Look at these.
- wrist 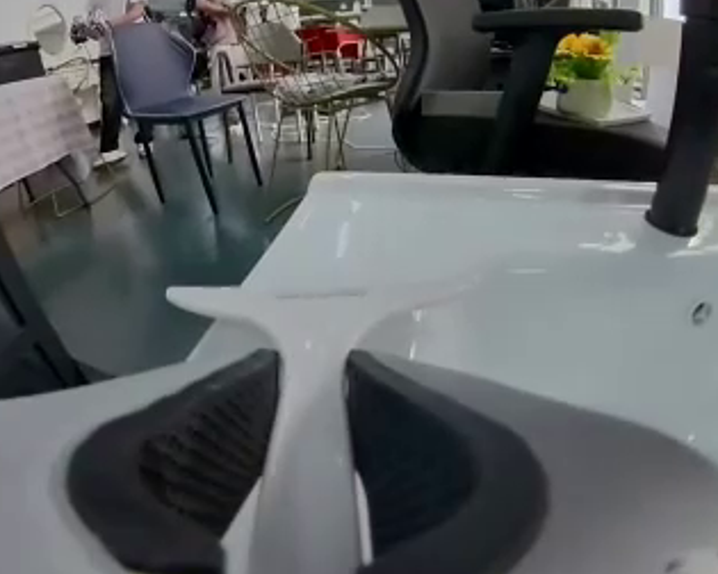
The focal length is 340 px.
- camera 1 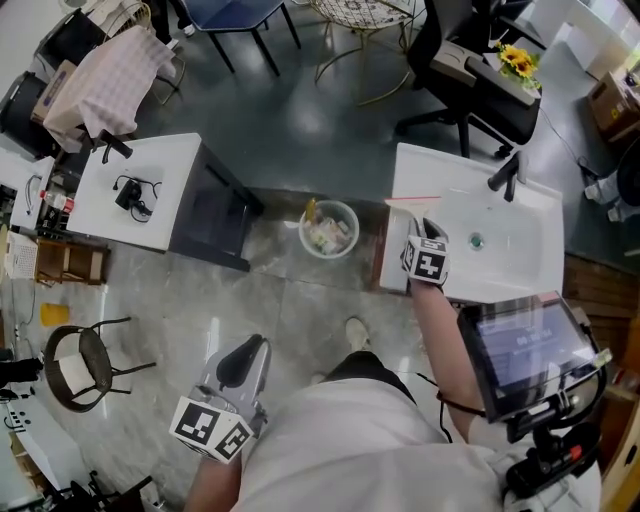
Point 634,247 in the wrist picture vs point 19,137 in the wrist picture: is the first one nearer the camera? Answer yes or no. yes
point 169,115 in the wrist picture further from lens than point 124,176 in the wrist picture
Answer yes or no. no
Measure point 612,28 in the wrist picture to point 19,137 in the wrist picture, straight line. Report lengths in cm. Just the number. 179.0
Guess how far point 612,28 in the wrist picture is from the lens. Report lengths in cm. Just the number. 30.0
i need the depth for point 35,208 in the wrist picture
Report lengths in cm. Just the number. 138.5
